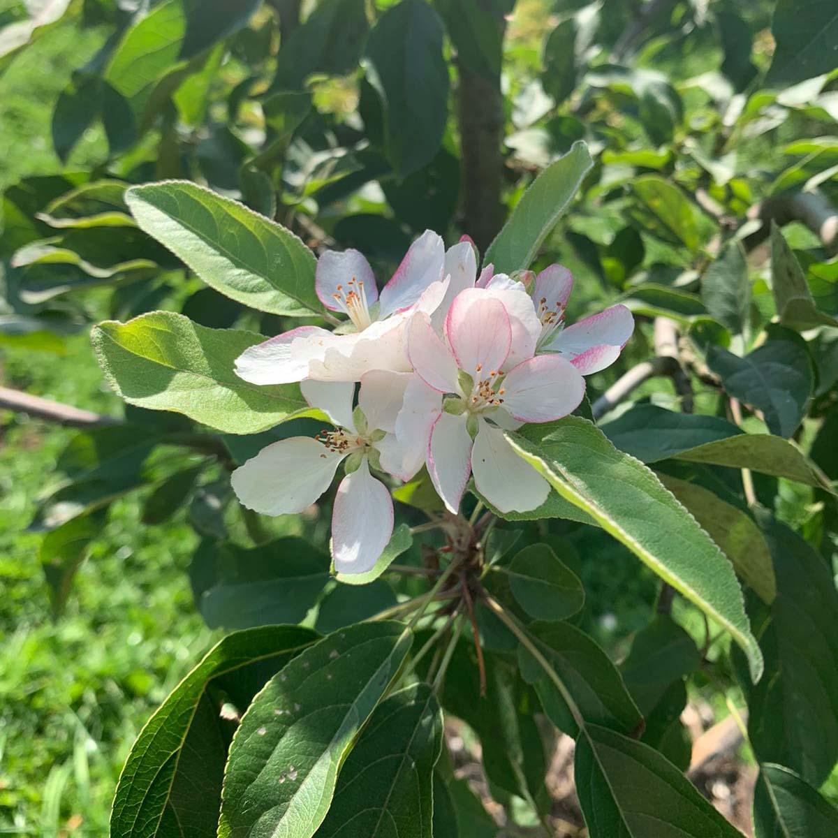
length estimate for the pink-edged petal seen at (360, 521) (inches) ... 1.0
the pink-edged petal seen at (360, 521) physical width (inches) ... 0.5
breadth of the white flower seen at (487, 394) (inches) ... 1.8
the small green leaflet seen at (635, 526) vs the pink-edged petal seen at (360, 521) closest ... small green leaflet
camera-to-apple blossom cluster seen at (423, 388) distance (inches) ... 9.8
